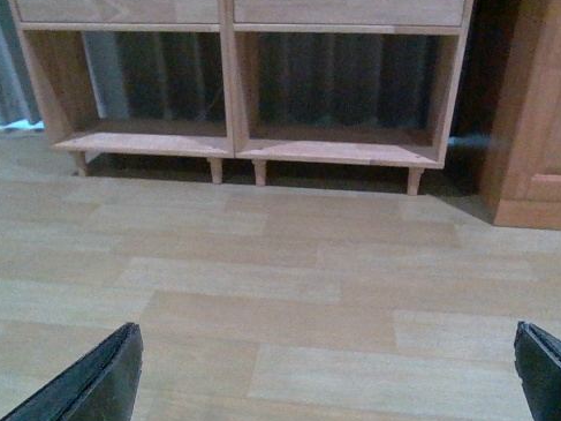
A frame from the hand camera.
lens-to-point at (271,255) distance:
105.5 cm.
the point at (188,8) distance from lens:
116.9 cm.
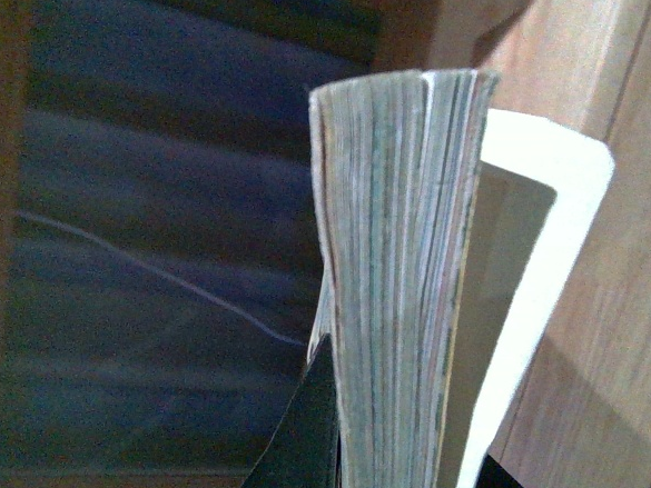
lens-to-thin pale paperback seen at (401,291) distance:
6.1 cm.
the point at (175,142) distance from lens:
53.1 cm.
